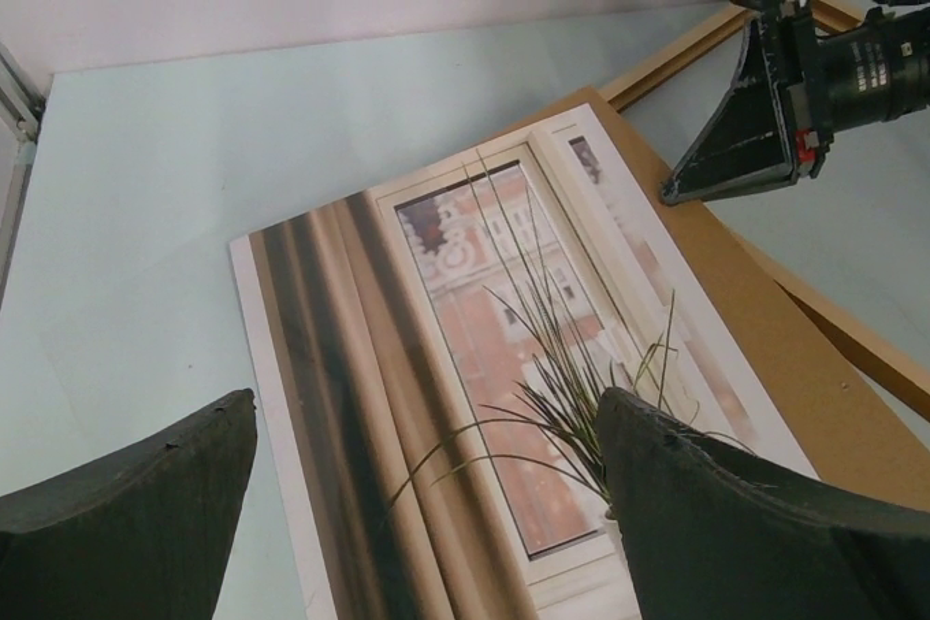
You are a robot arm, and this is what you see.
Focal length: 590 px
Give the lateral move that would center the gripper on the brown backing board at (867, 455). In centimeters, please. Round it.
For the brown backing board at (867, 455): 27 centimeters right.
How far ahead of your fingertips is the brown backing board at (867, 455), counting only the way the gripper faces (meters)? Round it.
The brown backing board at (867, 455) is 0.09 meters ahead.
